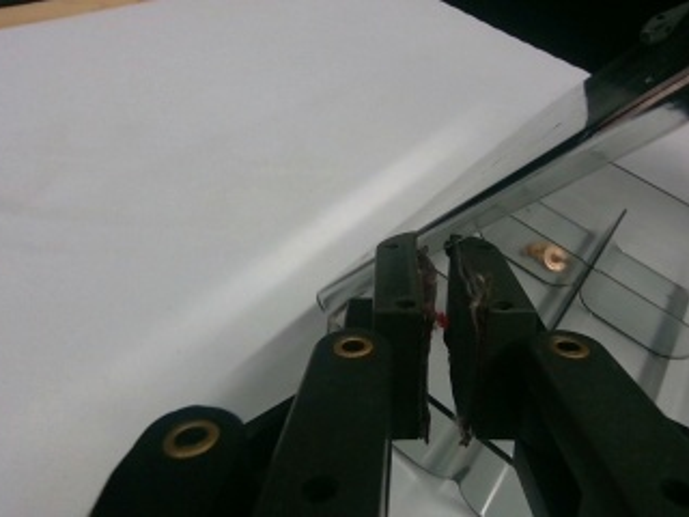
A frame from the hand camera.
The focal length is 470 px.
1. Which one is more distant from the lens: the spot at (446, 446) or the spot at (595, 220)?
The spot at (595, 220).
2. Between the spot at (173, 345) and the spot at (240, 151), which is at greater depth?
I think the spot at (240, 151).
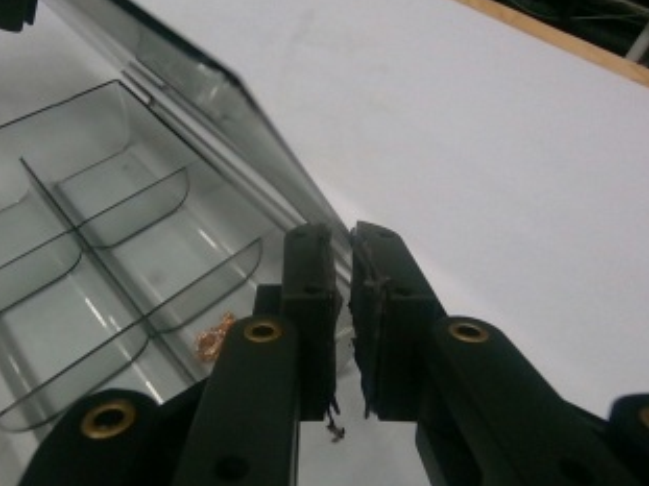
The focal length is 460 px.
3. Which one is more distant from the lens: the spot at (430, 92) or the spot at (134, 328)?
The spot at (430, 92).
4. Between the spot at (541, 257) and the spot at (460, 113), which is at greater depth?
I think the spot at (460, 113).
